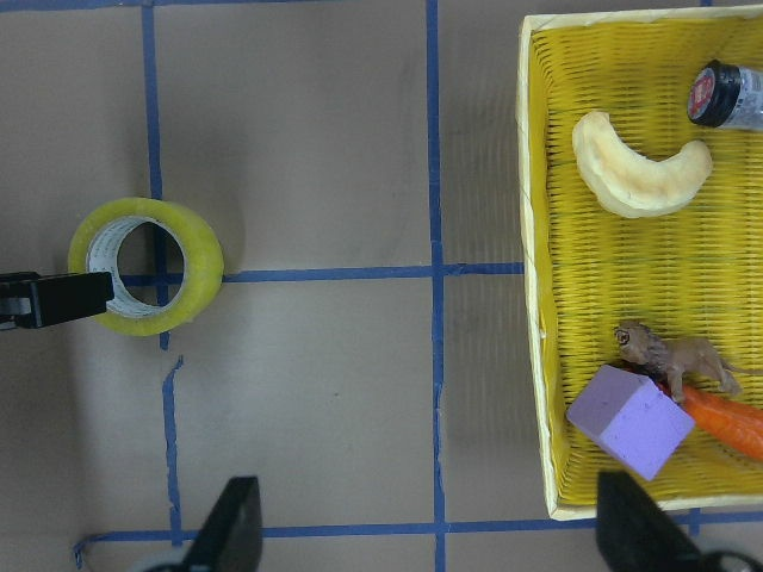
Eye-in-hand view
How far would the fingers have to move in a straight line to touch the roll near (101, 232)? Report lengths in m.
0.374 metres
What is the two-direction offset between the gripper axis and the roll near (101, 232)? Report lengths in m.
left: 0.236 metres, then up: 0.072 metres
